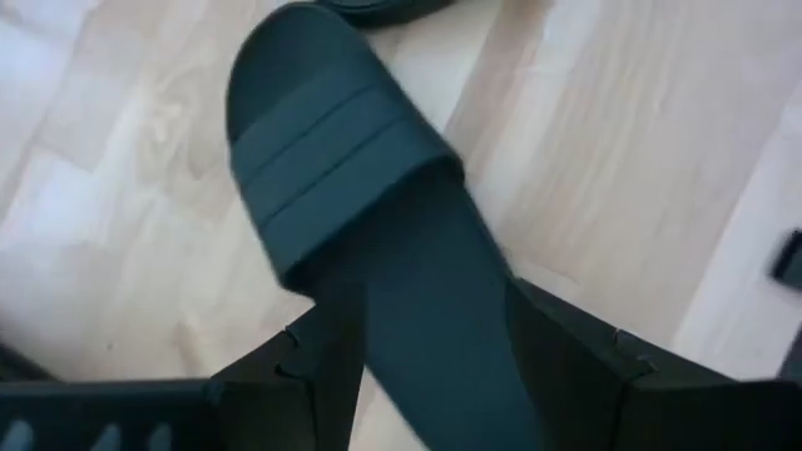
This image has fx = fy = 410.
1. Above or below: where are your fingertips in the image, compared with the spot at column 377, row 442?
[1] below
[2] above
2
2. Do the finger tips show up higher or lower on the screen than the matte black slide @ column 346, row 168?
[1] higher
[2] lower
2
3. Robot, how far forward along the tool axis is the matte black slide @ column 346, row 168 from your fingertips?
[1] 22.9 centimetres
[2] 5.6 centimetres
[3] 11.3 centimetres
2
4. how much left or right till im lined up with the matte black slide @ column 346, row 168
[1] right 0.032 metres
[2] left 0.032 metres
2
